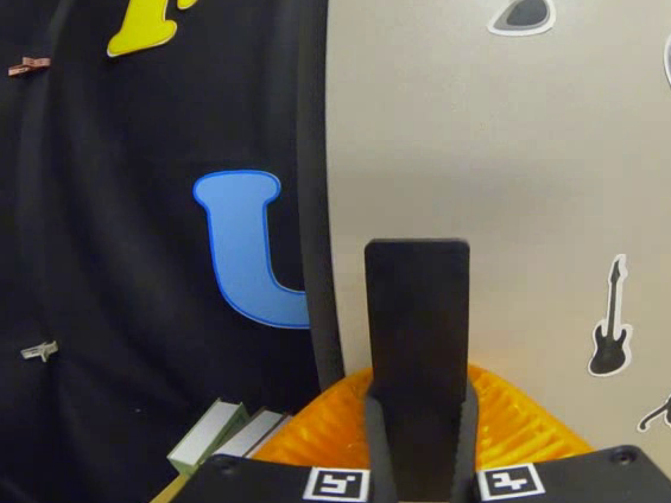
Pixel 220,361 has a depth from the camera of 0.731m.
Weighing the cabinet door at 580,152 against pixel 141,30 for camera distance, the nearer is the cabinet door at 580,152.
The distance between the lens and pixel 95,280 is 0.732m.
Looking through the camera, the black booth wall at 128,235 is about 0.712m away.
The depth of pixel 176,81 is 0.645m.
